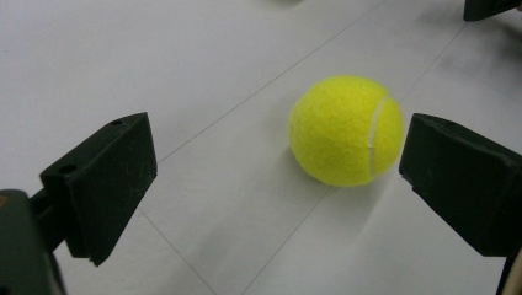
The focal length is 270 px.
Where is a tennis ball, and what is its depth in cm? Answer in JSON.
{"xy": [345, 121], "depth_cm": 13.4}
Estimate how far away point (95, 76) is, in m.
0.207
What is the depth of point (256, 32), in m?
0.261
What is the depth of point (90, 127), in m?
0.182
